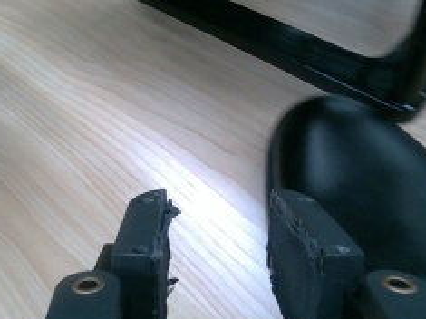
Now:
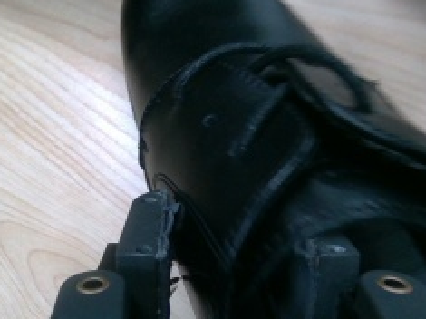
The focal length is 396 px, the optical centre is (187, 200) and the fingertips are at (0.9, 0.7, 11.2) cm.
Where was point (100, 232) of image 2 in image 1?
out of view
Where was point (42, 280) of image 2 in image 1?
out of view
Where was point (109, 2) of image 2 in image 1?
[236, 115]
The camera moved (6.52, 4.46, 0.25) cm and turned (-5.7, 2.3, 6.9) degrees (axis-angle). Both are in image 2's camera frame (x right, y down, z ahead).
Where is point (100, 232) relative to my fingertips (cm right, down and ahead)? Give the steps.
Match in image 1: out of view, so can't triangulate
Depth ≈ 20.1 cm
Right of the camera = (x - centre x) · depth / focal length = (100 - 187) · 20.1 / 396 = -4.4 cm
Down from the camera = (y - centre y) · depth / focal length = (232 - 200) · 20.1 / 396 = 1.6 cm
From the fingertips = (right, down, depth) - fingertips = (-4.4, 1.6, 20.1) - (0.9, 0.7, 11.2) = (-5.3, 0.9, 8.9) cm
Is that point where the fingertips would close? no
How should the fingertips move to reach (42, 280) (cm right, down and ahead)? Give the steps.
Match in image 1: out of view, so can't triangulate
Depth ≈ 19.9 cm
Right of the camera = (x - centre x) · depth / focal length = (42 - 187) · 19.9 / 396 = -7.3 cm
Down from the camera = (y - centre y) · depth / focal length = (280 - 200) · 19.9 / 396 = 4.0 cm
From the fingertips = (right, down, depth) - fingertips = (-7.3, 4.0, 19.9) - (0.9, 0.7, 11.2) = (-8.2, 3.3, 8.7) cm
Is that point where the fingertips would close? no
